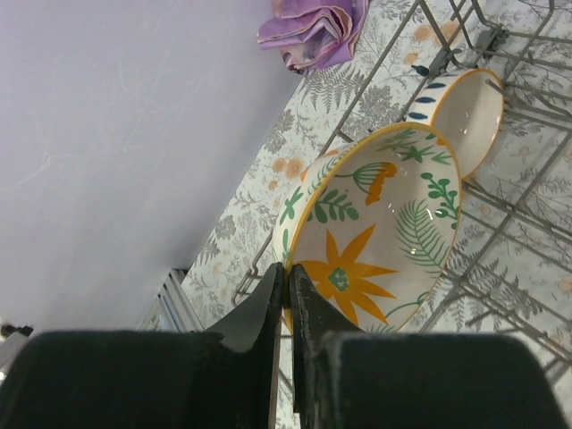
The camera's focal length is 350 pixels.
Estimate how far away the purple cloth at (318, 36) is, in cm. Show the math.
True span ≈ 17.1 cm
Opposite edges: (257, 36), (358, 36)
Span in the image = 358 - 257 = 101 px
Depth = focal length * true span / span in the image = 350 * 17.1 / 101 = 59.3 cm
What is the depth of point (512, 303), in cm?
36.0
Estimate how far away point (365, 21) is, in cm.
59.1
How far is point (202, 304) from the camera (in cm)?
71.3
